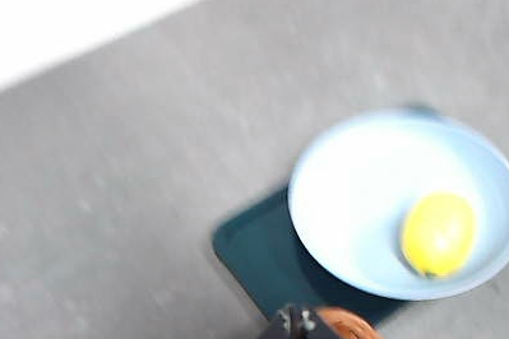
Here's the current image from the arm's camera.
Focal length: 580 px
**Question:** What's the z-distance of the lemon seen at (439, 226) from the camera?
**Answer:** 18 inches

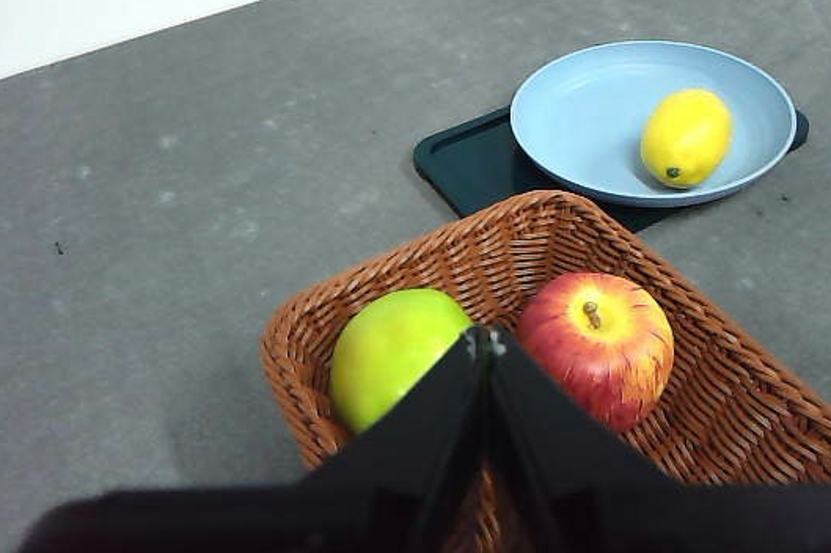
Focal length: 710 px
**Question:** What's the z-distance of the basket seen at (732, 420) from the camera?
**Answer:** 13 inches

